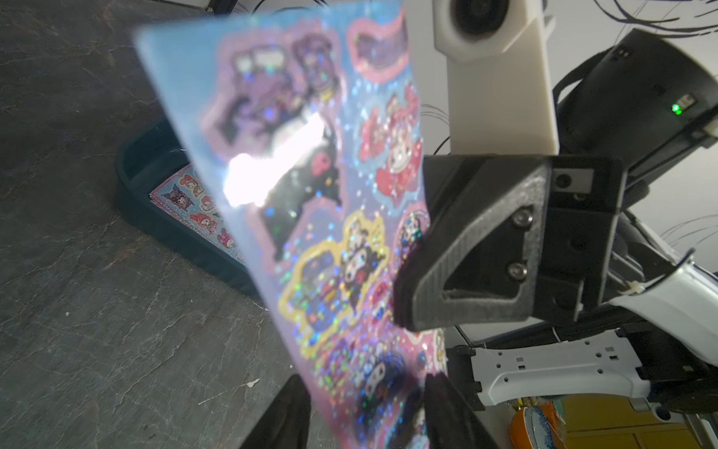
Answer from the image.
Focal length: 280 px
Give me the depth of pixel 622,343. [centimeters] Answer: 33
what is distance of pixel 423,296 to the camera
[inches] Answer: 3
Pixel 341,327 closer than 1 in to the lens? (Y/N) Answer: N
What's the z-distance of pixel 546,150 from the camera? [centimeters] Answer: 11
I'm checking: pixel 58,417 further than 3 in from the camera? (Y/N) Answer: Y
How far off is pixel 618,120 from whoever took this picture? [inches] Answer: 6
